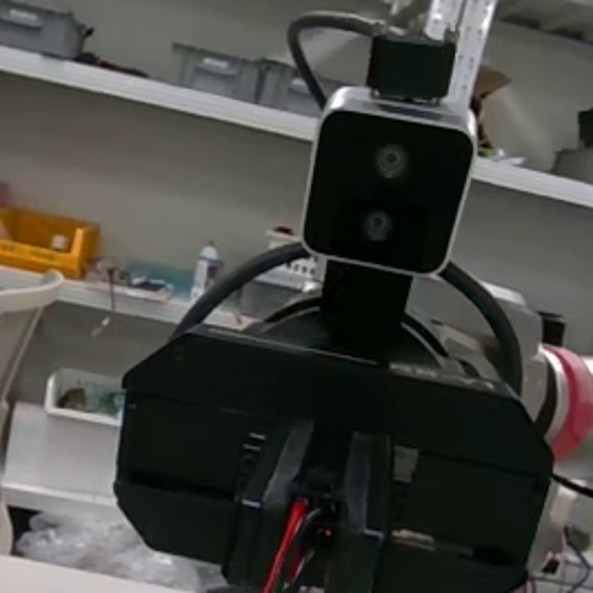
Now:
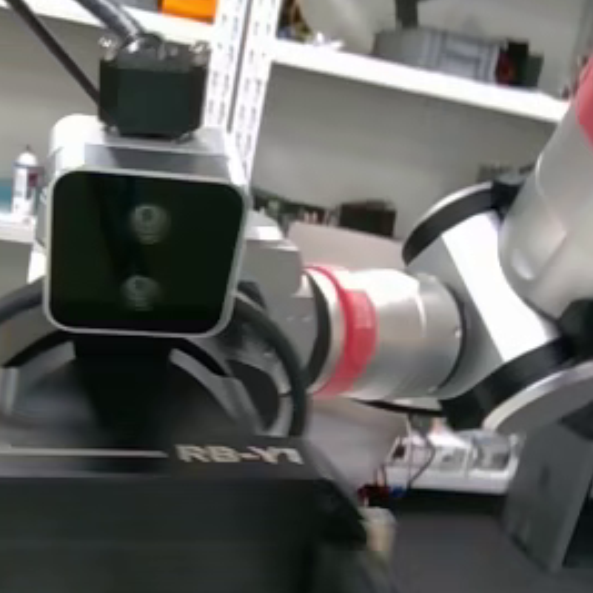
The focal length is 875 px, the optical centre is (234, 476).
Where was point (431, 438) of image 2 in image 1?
[587, 557]
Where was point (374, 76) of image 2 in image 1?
[553, 192]
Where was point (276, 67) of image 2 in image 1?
hidden
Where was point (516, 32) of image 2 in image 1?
out of view
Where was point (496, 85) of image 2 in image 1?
out of view
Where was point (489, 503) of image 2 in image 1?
out of view
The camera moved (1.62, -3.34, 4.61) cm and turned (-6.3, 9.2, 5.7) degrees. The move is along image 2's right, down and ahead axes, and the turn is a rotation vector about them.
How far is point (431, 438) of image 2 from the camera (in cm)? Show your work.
Match in image 1: (587, 557)
Lens distortion: small
With the camera's turn undone = (587, 557) rotated by (6.3, -9.2, -5.7) degrees = (433, 432)
Parallax in y = 432 - 438 = -6 px, too small to triangulate
Depth by eye: about 319.5 cm
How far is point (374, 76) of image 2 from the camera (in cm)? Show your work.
Match in image 1: (553, 192)
Lens distortion: small
With the camera's turn undone = (553, 192) rotated by (6.3, -9.2, -5.7) degrees = (378, 72)
Parallax in x = 378 - 374 = 4 px, too small to triangulate
Depth by eye: about 254.6 cm
